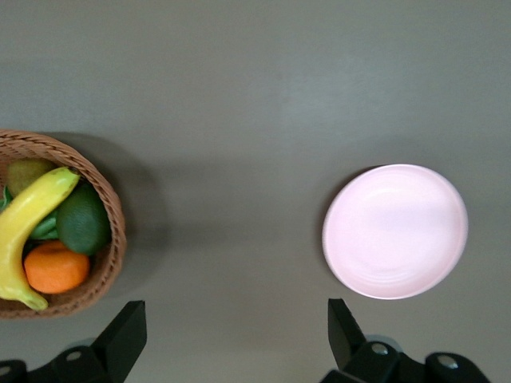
To hold on to the pale pink plate at (396, 227) for as long as possible while panning, which way should the camera go, left or right?
=> right
Would moving the gripper left in the camera's view bring it closer to the yellow banana?
=> yes
Would telling the robot to swing its gripper rightward in the camera frame send it away from it or toward it, with respect to the yellow banana?
=> away from it
Seen through the back of a slide of this image, which side holds the pale pink plate at (396, 227), left or right?
=> left
In a right-to-left scan of the image, is the basket at (18, 144) met before or after the midpoint?
=> after
